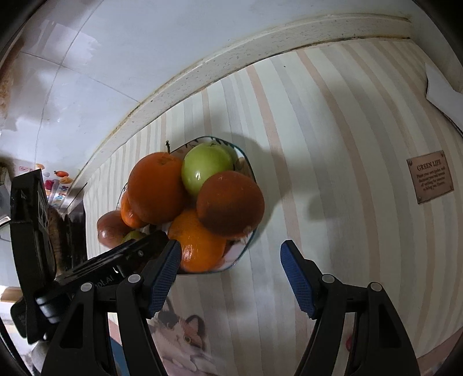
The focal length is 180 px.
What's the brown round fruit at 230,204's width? ~0.05 meters
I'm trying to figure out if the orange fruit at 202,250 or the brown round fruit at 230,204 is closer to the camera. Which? the brown round fruit
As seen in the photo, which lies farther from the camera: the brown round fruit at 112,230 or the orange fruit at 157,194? the brown round fruit
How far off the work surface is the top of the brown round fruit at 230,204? ~0.08 meters
